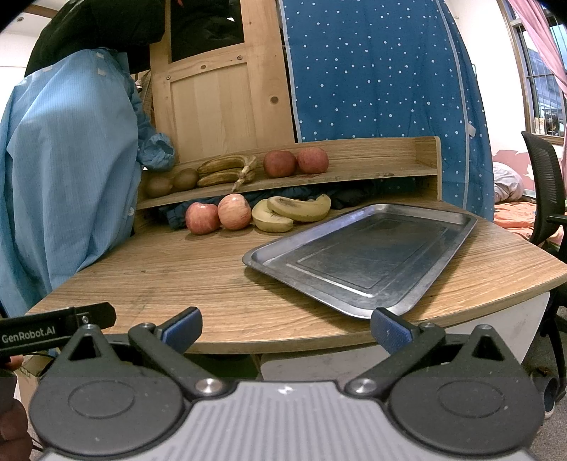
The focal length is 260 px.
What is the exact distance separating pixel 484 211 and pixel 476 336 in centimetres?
63.8

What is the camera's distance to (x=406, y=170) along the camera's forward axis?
0.474 metres

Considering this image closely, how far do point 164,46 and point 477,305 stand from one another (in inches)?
31.49

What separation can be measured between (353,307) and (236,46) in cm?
62.1

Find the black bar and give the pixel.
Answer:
(53,331)

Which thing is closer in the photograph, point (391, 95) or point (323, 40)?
point (323, 40)

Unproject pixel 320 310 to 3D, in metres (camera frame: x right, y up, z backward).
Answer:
(0.027, -0.053, -0.206)

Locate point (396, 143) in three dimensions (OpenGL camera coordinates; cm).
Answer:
(26.1, 24.0, -54.9)

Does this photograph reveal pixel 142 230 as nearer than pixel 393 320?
No

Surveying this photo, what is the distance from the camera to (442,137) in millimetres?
509

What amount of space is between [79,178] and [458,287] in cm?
56.3

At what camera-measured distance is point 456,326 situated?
17.0cm

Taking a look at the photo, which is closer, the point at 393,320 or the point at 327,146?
the point at 393,320

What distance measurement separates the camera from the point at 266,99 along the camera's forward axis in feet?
1.752

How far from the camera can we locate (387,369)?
60mm

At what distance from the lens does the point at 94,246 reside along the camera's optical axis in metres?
0.385

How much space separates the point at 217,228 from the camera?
47.2 centimetres

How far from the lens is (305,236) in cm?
35.5
